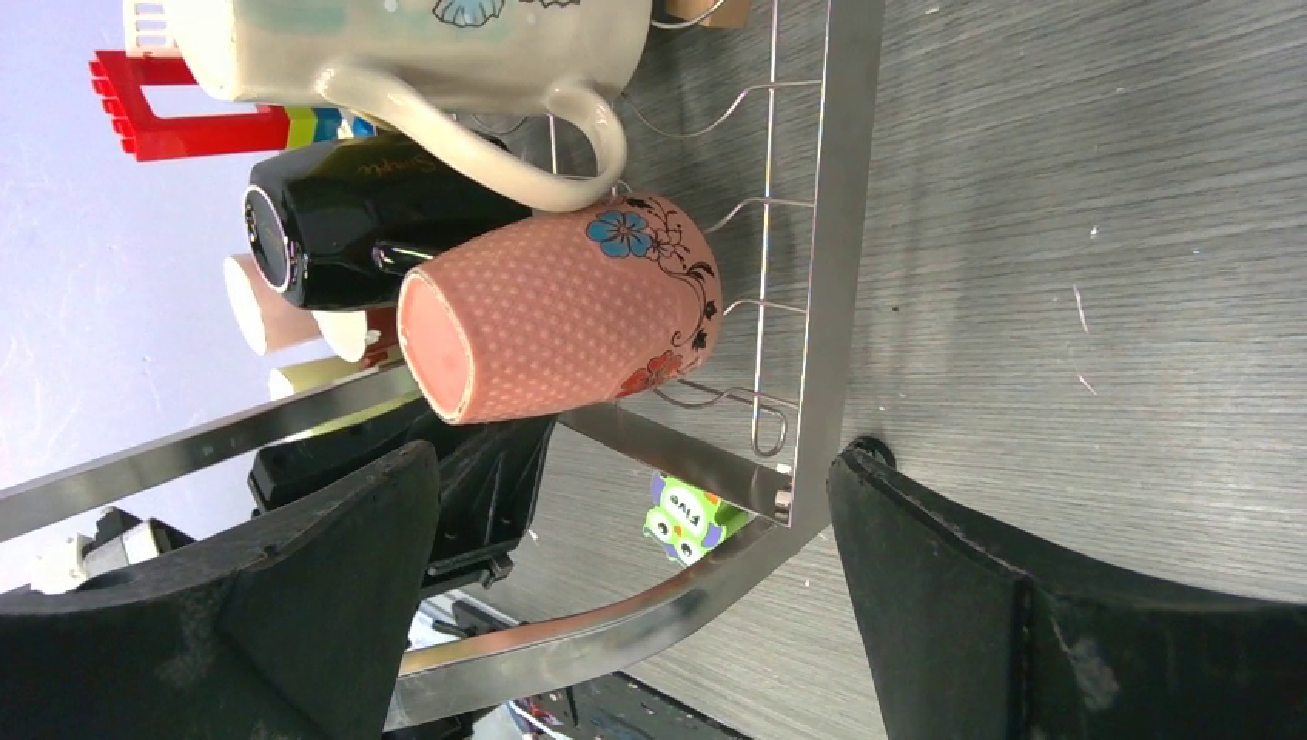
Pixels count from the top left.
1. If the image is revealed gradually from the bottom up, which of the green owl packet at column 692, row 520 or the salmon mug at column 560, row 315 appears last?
the salmon mug
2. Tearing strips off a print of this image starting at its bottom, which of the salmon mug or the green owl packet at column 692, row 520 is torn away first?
the green owl packet
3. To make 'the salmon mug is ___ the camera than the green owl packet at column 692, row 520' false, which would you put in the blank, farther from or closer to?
farther from
